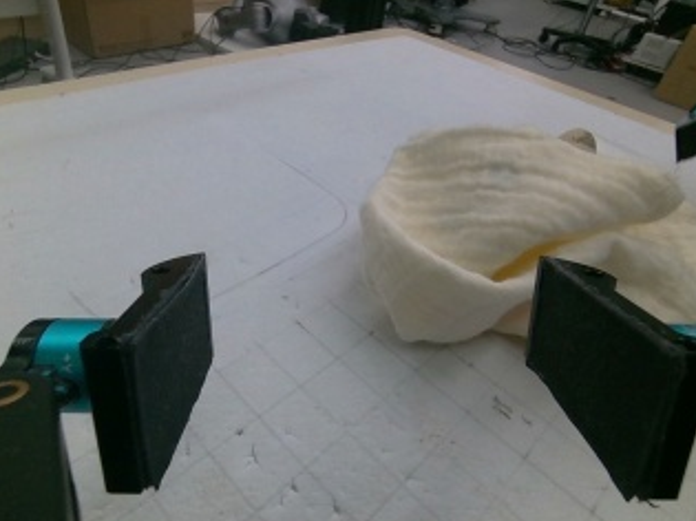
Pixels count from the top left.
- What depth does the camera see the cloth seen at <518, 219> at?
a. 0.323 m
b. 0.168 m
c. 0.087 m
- b. 0.168 m
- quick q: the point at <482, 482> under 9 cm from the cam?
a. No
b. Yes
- a. No
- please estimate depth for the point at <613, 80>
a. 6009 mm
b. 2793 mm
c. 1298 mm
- b. 2793 mm
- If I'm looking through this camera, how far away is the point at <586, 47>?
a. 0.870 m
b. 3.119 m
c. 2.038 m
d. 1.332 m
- b. 3.119 m
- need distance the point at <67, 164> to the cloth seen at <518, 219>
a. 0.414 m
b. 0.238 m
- b. 0.238 m
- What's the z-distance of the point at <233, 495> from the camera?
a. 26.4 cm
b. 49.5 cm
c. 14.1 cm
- c. 14.1 cm
